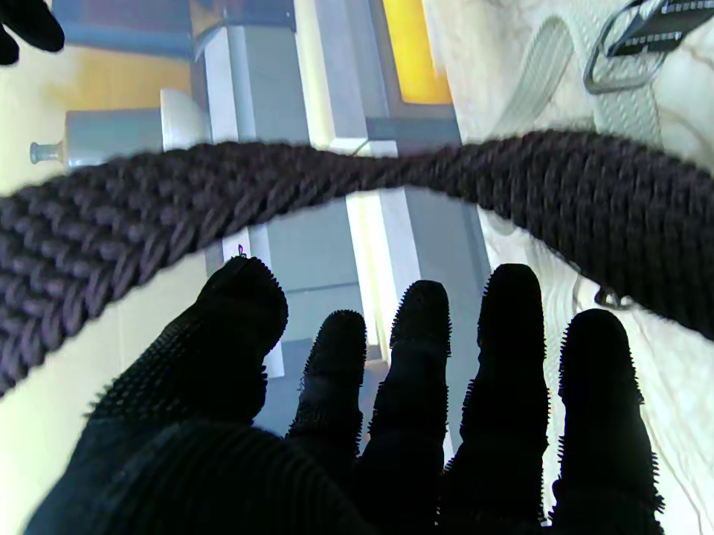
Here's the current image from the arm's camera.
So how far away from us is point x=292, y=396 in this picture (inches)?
Around 14.9in.
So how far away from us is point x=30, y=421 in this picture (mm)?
Roughly 351mm from the viewpoint.
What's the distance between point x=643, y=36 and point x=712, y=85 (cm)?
Around 3.7cm, point to point.
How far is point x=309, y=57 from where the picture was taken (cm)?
About 48.2cm.
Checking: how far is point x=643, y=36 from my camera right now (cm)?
Looks like 16.6cm.
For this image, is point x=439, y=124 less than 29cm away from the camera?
no
